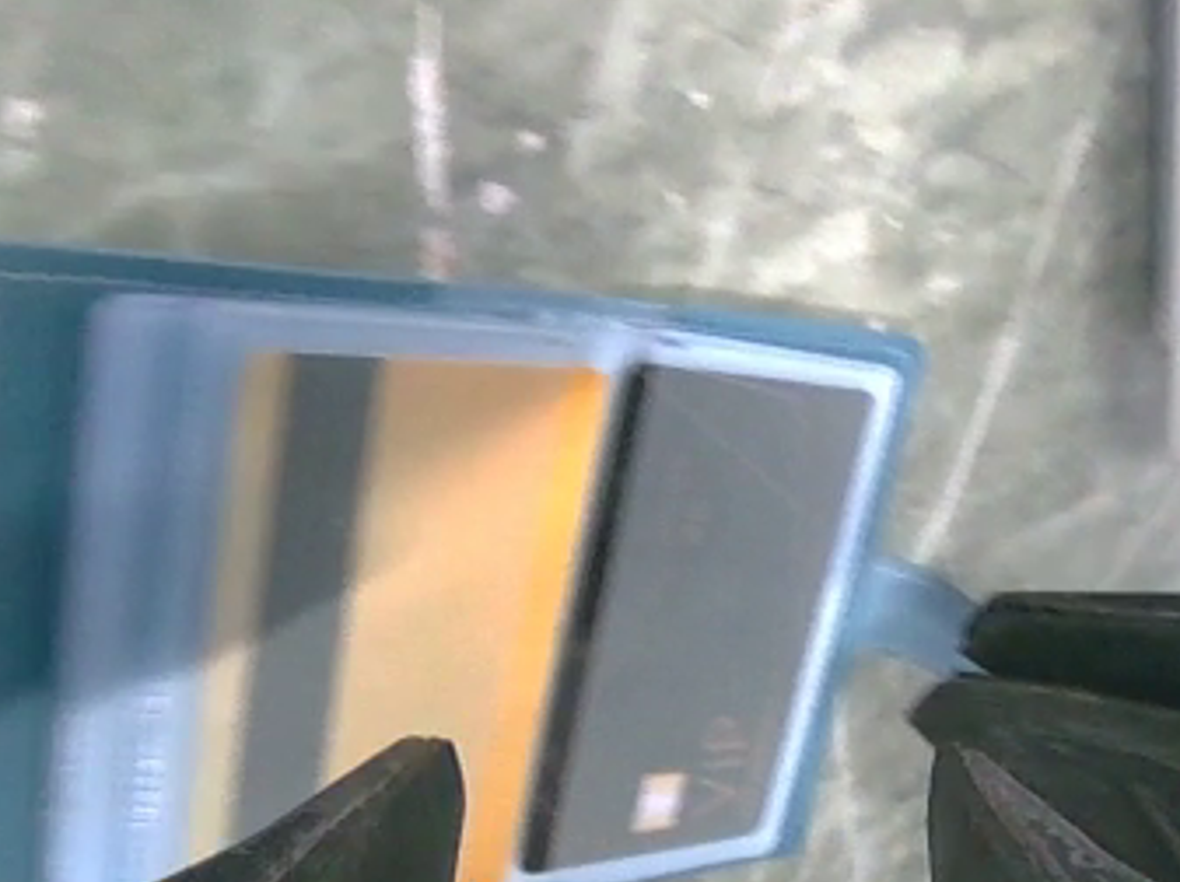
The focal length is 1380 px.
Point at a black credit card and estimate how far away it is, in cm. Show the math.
Location: (730, 474)
Edge pixels: (639, 853), (755, 380)
Span in pixels = √((755 - 639)² + (853 - 380)²) = 487 px
Physical span ≈ 8.5 cm
Depth = focal length × physical span / span in pixels = 1380 × 8.5 / 487 = 24.1 cm
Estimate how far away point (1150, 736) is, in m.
0.20
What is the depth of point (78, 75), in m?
0.15
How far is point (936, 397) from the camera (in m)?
0.26
